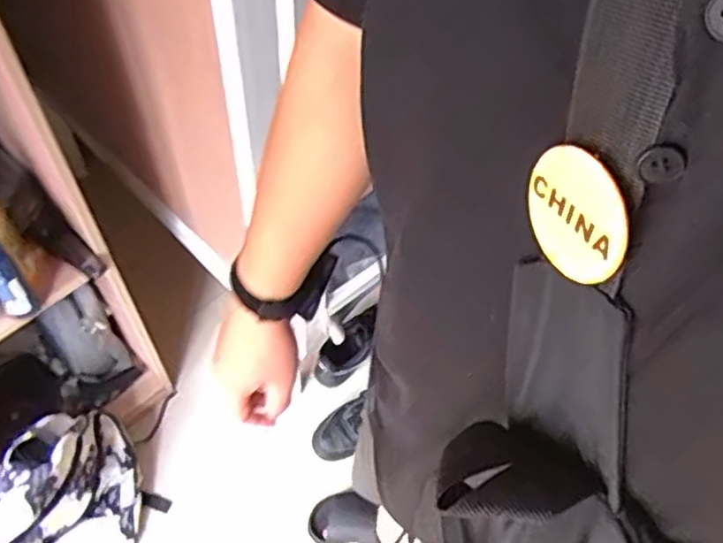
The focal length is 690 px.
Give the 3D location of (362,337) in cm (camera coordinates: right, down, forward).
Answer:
(0.3, 14.8, 154.9)

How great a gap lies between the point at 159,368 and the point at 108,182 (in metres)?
0.480

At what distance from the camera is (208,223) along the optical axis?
4.391 ft

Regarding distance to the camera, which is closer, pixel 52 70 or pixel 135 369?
pixel 52 70

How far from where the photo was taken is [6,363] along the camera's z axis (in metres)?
1.467

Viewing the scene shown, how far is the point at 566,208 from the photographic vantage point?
21.8 centimetres

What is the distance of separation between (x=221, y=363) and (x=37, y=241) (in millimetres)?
570

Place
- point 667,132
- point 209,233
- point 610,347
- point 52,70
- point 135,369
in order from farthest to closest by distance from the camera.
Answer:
point 135,369 → point 209,233 → point 52,70 → point 610,347 → point 667,132

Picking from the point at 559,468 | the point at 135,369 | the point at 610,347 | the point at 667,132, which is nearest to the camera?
the point at 667,132

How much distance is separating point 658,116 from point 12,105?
1.064 metres

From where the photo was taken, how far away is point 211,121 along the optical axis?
0.956 meters

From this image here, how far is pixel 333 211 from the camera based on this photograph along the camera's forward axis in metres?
0.538

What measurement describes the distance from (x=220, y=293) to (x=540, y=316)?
1555 mm

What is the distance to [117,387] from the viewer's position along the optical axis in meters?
1.487

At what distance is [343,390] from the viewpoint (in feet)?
5.323

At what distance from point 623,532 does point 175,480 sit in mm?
1356

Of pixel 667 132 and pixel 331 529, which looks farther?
pixel 331 529

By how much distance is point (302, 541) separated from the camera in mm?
1503

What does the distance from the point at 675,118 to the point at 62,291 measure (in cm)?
104.6

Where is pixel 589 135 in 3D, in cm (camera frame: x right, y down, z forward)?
(6.7, -4.0, 20.6)

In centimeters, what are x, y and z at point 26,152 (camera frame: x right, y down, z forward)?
(-54.4, -19.3, 111.1)

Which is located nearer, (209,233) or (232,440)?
(209,233)

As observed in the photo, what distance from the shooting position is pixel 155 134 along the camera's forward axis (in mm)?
1173
